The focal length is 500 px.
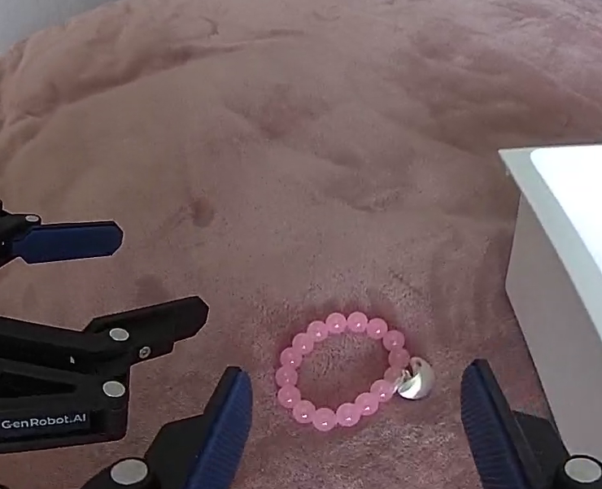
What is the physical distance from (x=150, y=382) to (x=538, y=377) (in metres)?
0.22

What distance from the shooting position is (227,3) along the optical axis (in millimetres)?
582

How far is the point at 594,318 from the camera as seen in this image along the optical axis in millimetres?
155

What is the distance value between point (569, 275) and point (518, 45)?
462 mm

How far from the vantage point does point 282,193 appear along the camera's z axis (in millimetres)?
370

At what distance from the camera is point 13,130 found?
43.9 centimetres

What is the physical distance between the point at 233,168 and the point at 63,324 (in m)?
0.18

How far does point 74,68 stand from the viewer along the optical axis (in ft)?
1.60

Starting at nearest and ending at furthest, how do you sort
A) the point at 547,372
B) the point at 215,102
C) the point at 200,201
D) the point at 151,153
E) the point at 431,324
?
1. the point at 547,372
2. the point at 431,324
3. the point at 200,201
4. the point at 151,153
5. the point at 215,102

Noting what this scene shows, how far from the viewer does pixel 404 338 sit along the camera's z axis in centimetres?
27.7

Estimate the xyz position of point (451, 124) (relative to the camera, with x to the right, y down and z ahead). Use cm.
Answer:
(13.5, -10.9, 42.9)

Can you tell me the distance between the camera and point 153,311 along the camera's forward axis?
0.19 m

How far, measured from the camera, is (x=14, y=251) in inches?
8.04

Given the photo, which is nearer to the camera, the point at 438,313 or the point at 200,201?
the point at 438,313

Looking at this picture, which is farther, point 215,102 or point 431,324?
point 215,102

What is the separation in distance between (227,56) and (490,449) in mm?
501

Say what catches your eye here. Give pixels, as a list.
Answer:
- white box (556, 274)

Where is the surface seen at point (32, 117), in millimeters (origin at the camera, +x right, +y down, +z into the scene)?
(-280, -128, 451)
